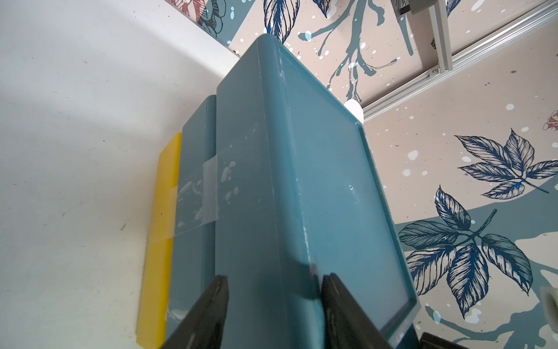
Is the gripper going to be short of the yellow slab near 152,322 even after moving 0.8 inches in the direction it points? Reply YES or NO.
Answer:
YES
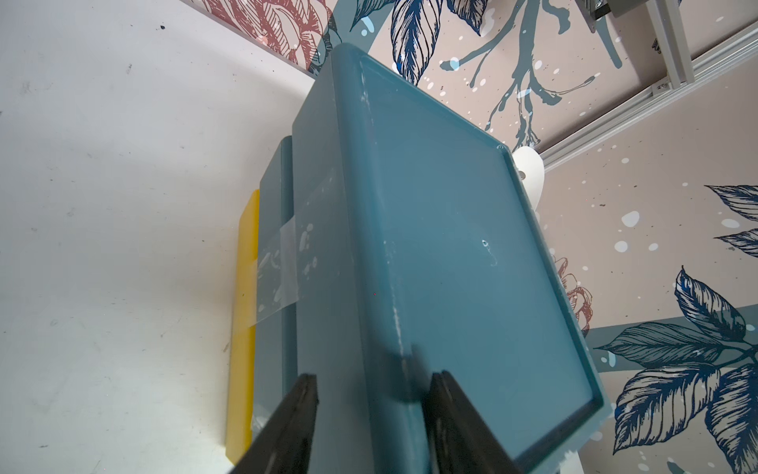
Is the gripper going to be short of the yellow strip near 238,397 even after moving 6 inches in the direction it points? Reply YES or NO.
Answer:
NO
